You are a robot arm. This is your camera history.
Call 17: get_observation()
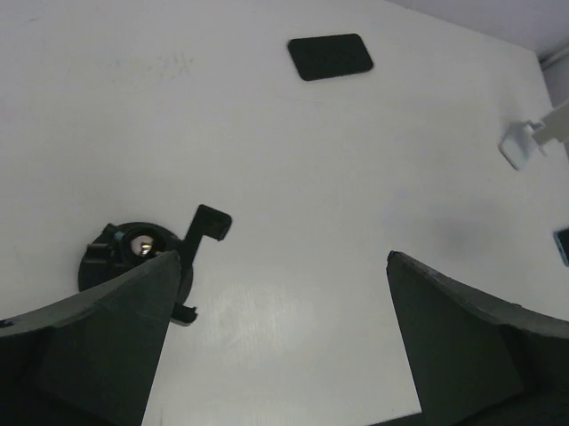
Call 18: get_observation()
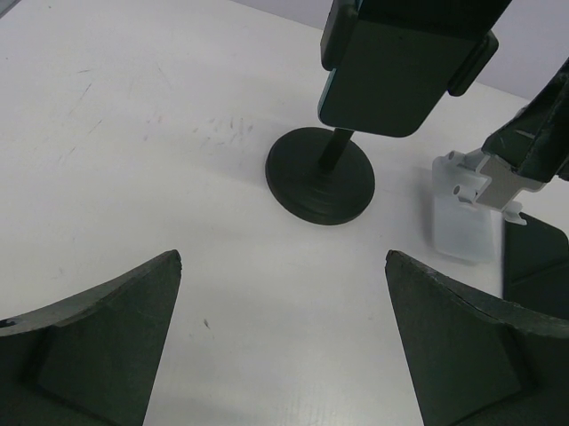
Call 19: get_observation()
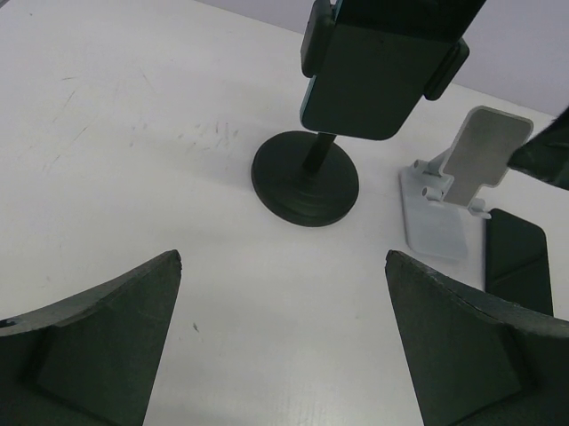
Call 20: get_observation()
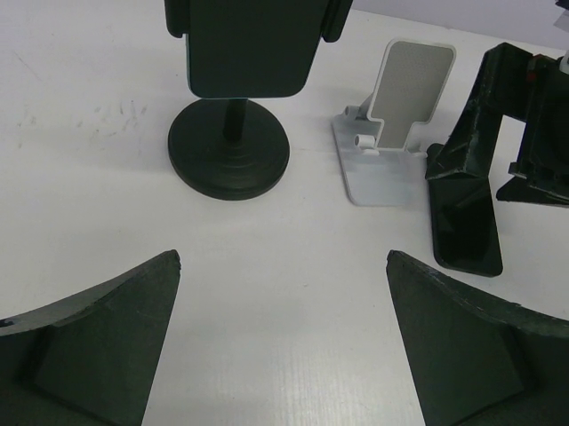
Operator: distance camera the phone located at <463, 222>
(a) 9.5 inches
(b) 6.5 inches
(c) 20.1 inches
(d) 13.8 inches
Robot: (d)
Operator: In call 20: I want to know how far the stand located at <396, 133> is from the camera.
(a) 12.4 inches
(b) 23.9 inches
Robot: (a)
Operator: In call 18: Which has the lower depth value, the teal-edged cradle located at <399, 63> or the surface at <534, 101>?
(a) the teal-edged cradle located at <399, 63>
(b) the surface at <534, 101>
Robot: (a)
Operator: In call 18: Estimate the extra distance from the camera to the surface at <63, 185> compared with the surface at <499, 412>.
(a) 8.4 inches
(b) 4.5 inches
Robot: (a)
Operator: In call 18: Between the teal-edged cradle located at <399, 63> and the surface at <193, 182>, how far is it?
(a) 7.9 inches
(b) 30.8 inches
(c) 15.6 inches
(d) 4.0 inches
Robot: (a)
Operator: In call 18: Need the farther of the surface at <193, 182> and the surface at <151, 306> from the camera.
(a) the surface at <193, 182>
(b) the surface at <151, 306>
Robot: (a)
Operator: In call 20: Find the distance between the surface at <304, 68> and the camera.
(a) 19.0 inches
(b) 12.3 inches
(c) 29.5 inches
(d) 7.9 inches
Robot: (d)
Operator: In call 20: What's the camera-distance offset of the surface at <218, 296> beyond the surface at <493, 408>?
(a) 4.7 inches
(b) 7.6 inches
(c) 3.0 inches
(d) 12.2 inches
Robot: (b)
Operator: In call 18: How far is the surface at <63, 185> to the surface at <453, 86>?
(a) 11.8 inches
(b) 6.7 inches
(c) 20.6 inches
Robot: (a)
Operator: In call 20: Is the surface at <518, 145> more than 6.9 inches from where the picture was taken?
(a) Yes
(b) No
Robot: (a)
